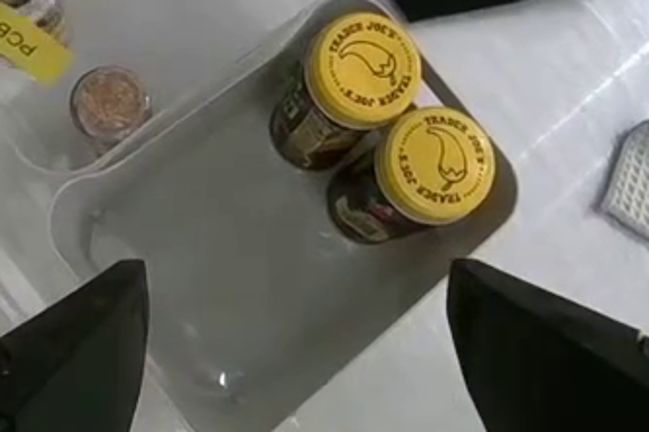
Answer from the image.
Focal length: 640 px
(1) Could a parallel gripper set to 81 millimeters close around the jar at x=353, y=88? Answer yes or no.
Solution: yes
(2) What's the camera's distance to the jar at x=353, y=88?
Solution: Looks like 26.6 centimeters.
